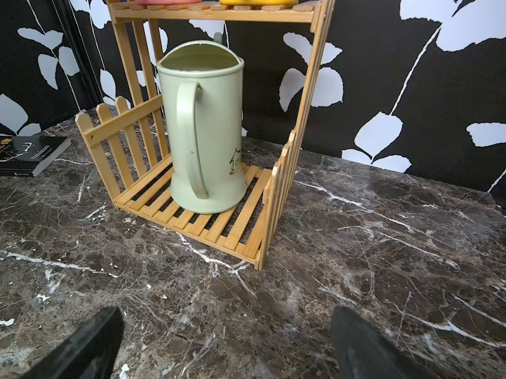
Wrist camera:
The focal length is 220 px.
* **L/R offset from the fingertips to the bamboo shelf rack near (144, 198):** left by 15.0 centimetres
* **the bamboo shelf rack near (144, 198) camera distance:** 40.1 centimetres
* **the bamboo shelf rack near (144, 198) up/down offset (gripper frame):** down by 10.0 centimetres
